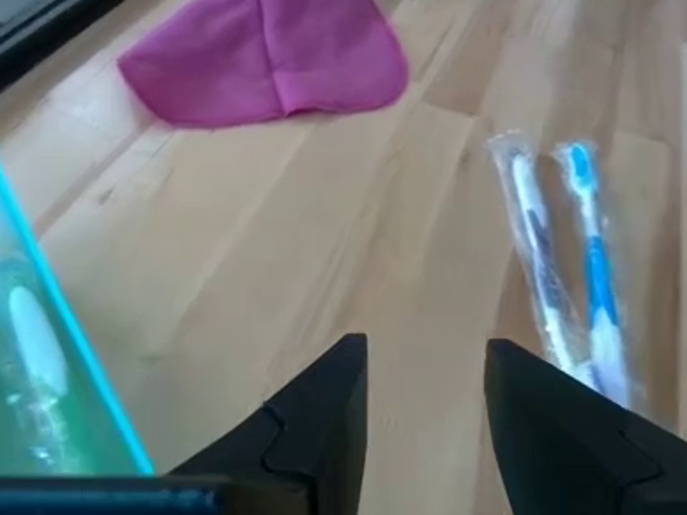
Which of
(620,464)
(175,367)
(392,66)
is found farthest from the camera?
(392,66)

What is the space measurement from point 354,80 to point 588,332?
8.83 inches

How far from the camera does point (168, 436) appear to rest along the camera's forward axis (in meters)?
0.227

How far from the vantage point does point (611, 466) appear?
59 millimetres

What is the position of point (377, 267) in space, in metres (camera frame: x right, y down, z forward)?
(0.017, 0.005, 0.286)

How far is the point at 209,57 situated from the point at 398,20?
154mm

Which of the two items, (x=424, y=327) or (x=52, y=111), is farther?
(x=52, y=111)

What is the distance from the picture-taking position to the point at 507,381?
0.289 feet

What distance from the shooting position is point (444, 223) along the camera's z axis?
308mm

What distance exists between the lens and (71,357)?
0.241 m

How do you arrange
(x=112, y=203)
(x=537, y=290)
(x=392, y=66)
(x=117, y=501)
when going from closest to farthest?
(x=117, y=501)
(x=537, y=290)
(x=112, y=203)
(x=392, y=66)

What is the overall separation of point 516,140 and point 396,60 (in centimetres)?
10.7

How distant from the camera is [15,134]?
33.6 cm

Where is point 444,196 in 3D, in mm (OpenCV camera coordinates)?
(57, -34, 321)

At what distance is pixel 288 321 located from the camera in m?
0.264

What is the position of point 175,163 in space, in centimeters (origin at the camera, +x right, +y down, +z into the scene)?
(-9.4, -5.3, 32.8)

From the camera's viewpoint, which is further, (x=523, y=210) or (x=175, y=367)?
(x=523, y=210)

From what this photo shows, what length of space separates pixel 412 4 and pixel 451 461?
0.370 metres

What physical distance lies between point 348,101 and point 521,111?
0.115 meters

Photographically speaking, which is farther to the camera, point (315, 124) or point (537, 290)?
point (315, 124)

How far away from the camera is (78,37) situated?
401mm

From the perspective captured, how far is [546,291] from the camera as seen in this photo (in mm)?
277

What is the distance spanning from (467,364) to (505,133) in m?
0.174
